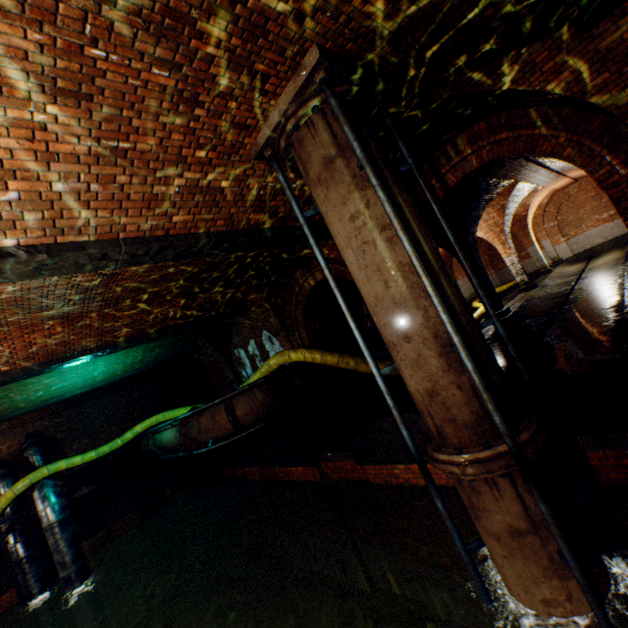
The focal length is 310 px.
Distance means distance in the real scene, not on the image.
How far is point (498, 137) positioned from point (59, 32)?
252 inches

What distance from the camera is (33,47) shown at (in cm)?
212

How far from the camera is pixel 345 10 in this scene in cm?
279

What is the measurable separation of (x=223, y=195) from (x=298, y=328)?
23.4 feet

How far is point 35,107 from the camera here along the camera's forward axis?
2.44 meters

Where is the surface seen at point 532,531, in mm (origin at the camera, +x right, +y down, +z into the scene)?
(2114, 2105, 3041)

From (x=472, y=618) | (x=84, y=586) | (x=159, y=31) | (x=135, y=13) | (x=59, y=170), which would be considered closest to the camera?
(x=135, y=13)

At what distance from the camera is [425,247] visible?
133 inches

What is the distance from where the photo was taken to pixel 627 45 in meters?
4.08

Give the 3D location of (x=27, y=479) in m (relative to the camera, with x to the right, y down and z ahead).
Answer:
(-9.74, 5.63, 10.69)

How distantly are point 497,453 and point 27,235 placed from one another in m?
5.20

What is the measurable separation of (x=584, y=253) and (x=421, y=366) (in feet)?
80.5

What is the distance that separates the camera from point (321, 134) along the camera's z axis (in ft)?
11.5

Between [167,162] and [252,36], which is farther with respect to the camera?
[167,162]

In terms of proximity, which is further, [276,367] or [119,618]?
[119,618]

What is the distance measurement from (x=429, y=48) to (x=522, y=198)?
1475 centimetres

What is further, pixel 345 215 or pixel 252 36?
pixel 345 215

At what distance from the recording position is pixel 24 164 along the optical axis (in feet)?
8.96

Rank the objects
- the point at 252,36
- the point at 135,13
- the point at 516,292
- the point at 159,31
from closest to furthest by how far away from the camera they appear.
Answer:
the point at 135,13 → the point at 159,31 → the point at 252,36 → the point at 516,292

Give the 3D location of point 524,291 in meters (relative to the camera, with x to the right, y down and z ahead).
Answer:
(9.93, -1.04, 14.82)

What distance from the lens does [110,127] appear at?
2846 mm

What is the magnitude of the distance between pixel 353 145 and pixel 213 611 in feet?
52.2

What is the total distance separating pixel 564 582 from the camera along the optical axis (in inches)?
117
